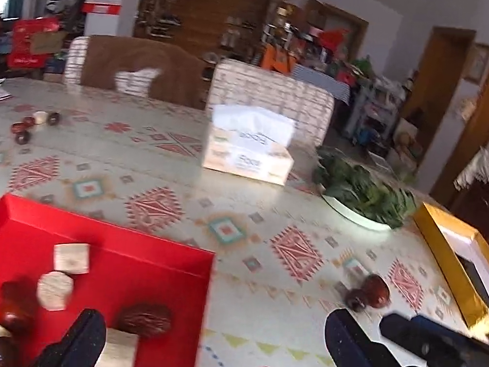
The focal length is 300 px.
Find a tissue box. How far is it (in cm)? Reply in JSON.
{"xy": [272, 167], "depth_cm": 45.8}
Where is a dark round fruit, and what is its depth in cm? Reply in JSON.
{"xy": [2, 356], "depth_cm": 14.0}
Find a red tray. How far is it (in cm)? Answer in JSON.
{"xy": [142, 261], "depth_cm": 28.4}
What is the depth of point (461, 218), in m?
1.42
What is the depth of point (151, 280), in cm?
27.1
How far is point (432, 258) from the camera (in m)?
0.45
